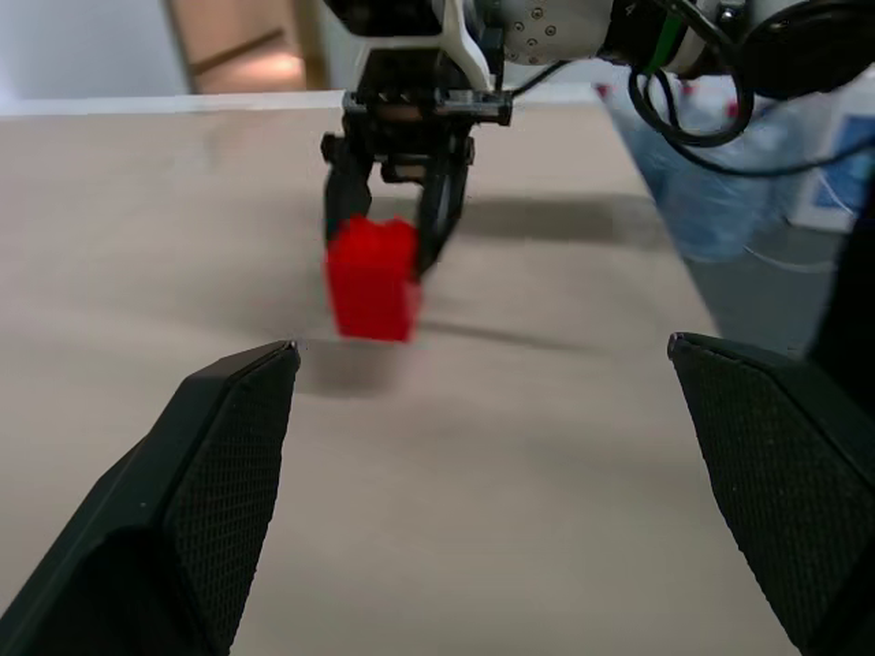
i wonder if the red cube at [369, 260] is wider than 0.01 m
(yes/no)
yes
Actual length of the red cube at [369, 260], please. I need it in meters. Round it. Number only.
0.05
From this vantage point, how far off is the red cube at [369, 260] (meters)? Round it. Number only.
0.21
